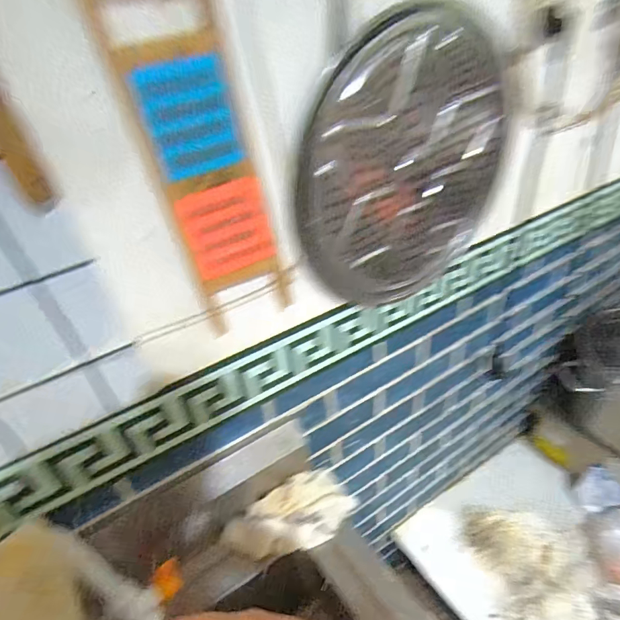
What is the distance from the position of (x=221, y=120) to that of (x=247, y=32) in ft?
0.254

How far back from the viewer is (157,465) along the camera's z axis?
59.2 centimetres

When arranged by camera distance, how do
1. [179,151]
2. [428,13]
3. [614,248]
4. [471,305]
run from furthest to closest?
[614,248] → [471,305] → [428,13] → [179,151]

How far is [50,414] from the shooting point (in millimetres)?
485

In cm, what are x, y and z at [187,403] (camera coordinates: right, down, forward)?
(-15.8, 12.6, 57.2)

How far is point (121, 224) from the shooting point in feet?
1.459

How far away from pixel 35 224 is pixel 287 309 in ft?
0.928

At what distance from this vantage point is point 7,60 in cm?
35.6

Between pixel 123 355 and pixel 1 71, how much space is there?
0.866 feet

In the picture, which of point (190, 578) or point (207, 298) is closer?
point (207, 298)

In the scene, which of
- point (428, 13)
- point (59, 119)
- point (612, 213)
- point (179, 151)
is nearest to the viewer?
point (59, 119)

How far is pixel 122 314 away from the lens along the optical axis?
477 millimetres

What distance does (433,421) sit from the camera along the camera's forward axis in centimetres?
98.5

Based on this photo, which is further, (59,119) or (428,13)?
(428,13)

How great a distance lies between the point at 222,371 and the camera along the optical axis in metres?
0.585

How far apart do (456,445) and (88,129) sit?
1.065m

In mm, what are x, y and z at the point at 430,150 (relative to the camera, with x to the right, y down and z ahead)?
(160, -204, 583)

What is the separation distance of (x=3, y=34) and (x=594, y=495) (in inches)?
56.72

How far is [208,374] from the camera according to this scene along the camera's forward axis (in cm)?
57.5

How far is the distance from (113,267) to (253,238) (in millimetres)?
144

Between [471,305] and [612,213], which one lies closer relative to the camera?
[471,305]

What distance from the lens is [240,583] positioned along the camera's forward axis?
2.045 ft

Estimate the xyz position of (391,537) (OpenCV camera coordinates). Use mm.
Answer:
(224, 628, 1116)
